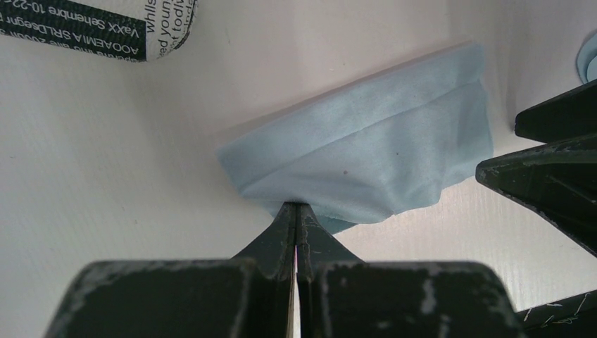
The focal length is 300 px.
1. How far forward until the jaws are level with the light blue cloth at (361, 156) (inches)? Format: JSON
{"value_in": 0.8}
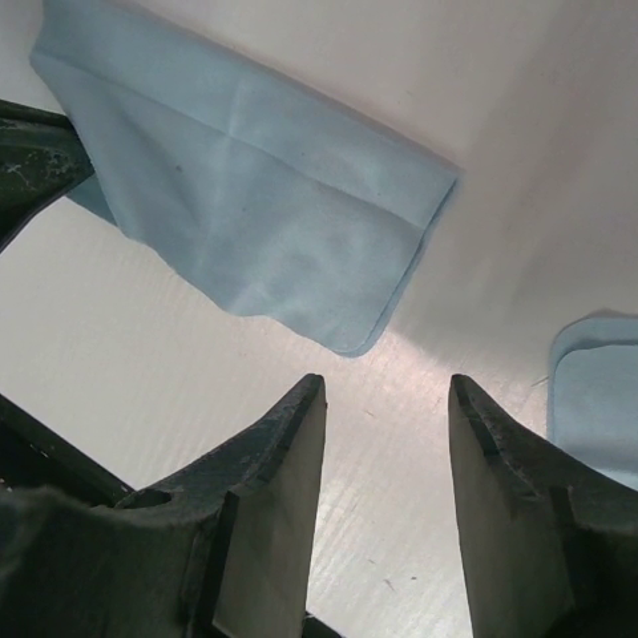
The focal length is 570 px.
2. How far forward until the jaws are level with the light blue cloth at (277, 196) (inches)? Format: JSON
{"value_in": 2.3}
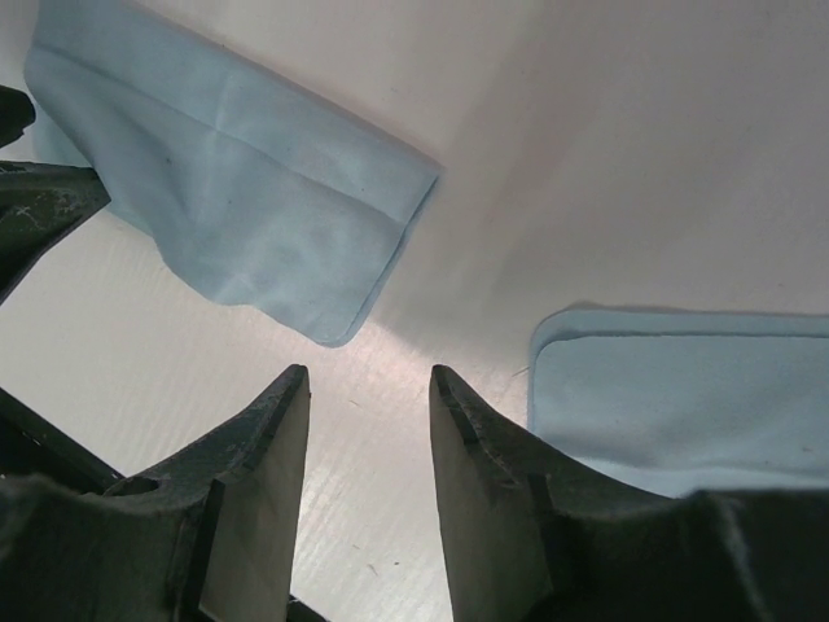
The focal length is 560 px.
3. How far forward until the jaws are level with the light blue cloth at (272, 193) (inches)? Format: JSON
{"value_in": 2.2}
